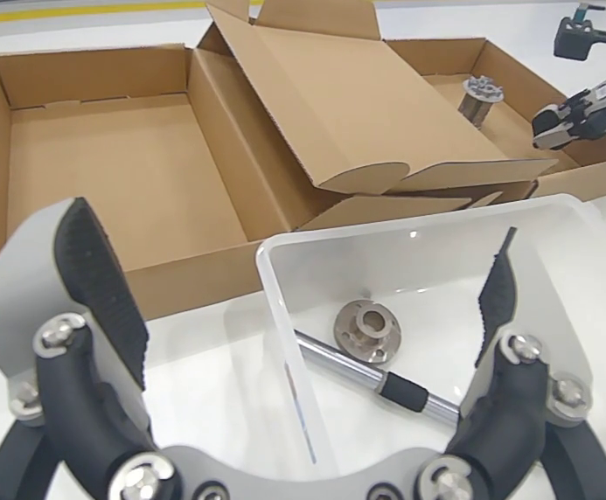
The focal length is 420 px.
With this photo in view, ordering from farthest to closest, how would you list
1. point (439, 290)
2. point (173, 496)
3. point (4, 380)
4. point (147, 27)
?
point (147, 27)
point (439, 290)
point (4, 380)
point (173, 496)

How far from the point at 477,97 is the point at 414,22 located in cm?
209.8

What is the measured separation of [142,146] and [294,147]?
0.754 ft

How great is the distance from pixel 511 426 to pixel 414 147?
0.361 m

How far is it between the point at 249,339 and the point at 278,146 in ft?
0.602

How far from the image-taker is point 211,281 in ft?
1.090

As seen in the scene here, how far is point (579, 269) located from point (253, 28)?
42.8cm

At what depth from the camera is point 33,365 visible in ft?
0.276

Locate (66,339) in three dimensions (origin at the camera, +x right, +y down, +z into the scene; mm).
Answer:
(-47, 18, 81)

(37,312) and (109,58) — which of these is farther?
(109,58)

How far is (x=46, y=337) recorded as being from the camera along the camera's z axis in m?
0.081

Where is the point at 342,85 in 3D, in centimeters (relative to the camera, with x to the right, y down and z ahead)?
(4.4, -18.2, 45.2)

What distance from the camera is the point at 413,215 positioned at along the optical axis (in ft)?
1.249

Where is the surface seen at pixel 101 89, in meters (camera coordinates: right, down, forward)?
(-0.250, -0.198, 0.486)

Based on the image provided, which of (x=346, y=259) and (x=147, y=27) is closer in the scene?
(x=346, y=259)

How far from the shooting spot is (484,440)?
7.4 centimetres

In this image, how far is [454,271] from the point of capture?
1.376 ft

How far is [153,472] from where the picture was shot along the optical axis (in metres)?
0.067

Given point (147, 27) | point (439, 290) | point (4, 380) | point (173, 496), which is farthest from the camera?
point (147, 27)

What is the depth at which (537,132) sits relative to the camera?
0.523 metres

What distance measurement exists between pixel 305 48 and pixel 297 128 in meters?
0.202

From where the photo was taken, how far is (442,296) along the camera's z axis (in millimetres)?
415

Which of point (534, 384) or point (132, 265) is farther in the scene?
point (132, 265)
